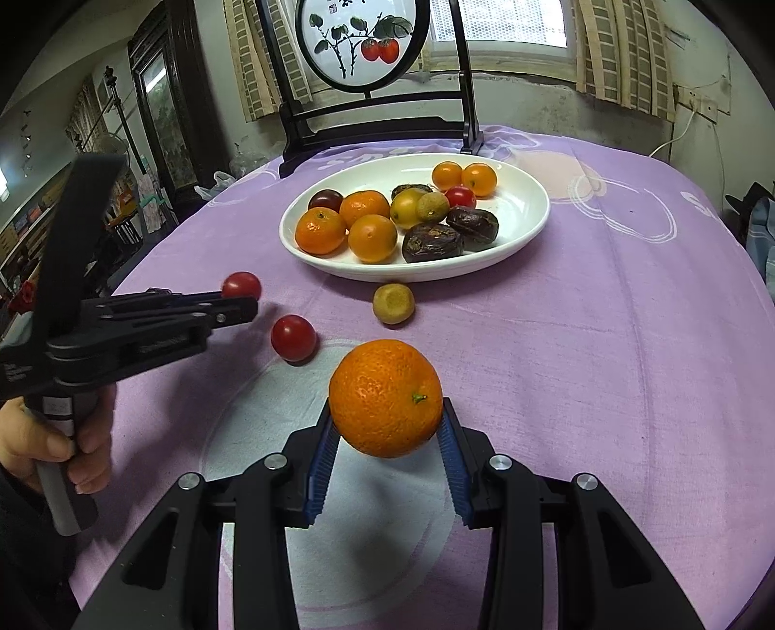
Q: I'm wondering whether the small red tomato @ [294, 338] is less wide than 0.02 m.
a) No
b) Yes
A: a
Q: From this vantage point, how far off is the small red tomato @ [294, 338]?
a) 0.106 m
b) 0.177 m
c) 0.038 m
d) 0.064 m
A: b
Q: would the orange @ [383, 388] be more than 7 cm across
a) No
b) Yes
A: a
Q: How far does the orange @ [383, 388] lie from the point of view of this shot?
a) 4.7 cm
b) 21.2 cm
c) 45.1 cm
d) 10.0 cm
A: d
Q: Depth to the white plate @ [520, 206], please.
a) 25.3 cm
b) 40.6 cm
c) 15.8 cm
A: a
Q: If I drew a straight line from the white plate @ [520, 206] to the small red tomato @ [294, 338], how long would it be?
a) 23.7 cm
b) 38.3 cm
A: a
